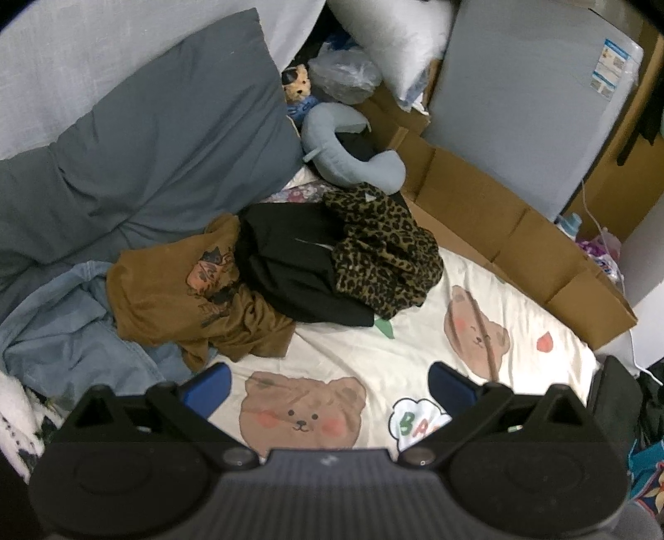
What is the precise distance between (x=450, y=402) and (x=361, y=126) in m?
0.808

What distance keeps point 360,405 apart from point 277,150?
551 mm

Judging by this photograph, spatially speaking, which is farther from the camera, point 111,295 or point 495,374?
point 495,374

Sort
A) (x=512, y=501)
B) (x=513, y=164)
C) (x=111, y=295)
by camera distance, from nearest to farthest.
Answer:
(x=512, y=501) → (x=111, y=295) → (x=513, y=164)

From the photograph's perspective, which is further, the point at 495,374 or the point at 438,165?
the point at 438,165

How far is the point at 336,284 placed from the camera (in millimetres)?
563

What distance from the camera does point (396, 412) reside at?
1.681ft

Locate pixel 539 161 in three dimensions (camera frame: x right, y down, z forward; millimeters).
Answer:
(503, -310, 560)

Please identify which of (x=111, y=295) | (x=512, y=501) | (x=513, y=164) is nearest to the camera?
(x=512, y=501)

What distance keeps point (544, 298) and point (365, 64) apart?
77.0cm

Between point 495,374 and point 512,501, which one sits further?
point 495,374

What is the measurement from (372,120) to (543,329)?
0.724m

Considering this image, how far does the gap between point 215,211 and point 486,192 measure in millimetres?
652

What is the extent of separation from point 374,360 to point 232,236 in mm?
357

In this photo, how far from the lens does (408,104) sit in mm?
630

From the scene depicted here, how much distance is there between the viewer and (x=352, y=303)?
1.916 ft

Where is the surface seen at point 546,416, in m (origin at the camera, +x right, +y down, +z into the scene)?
(0.058, 0.034, 0.062)

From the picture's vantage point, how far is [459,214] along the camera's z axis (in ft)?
2.560

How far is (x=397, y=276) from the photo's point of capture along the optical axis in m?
0.619

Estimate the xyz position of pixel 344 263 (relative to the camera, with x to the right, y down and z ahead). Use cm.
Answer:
(2.7, -4.9, 56.8)

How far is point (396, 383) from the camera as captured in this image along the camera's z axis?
546 mm

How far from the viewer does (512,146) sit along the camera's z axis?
0.586 metres

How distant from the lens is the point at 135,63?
0.355 m
